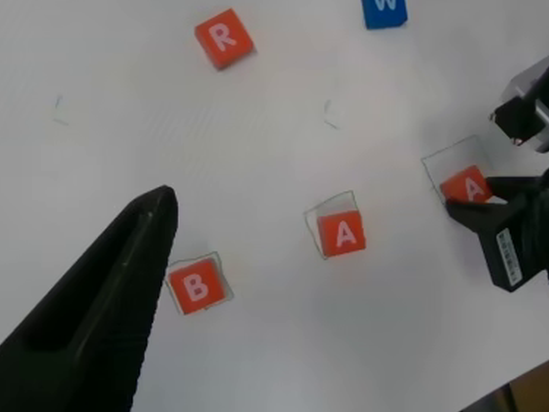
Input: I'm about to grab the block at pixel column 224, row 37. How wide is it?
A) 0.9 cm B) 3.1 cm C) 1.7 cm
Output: B
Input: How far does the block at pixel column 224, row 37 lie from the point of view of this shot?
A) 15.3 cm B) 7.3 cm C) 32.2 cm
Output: C
